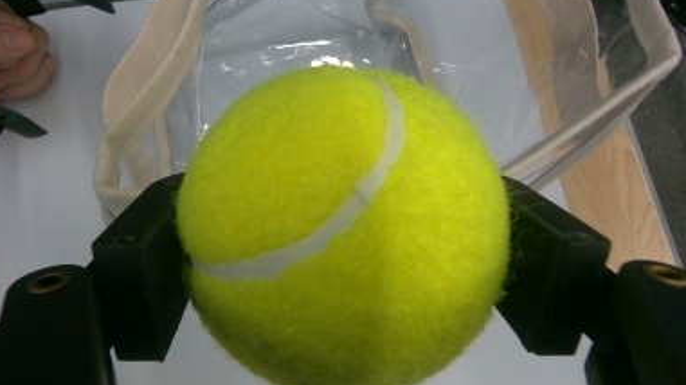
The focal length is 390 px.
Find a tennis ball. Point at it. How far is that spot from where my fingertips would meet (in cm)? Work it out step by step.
Where the fingertips would meet: pixel (334, 227), depth ~ 11.2 cm
Tennis ball: pixel (343, 205), depth ~ 6.3 cm
Forward = object depth - fingertip depth = 6.3 - 11.2 = -4.9 cm
Right of the fingertips ~ -0.3 cm
Down from the fingertips ~ -0.6 cm
Total distance = sqrt(forward**2 + right**2 + down**2) = sqrt((-4.9)**2 + (-0.3)**2 + (-0.6)**2) = 4.9 cm
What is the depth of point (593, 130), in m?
0.196
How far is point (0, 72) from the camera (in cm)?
28.5
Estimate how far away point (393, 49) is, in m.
0.370
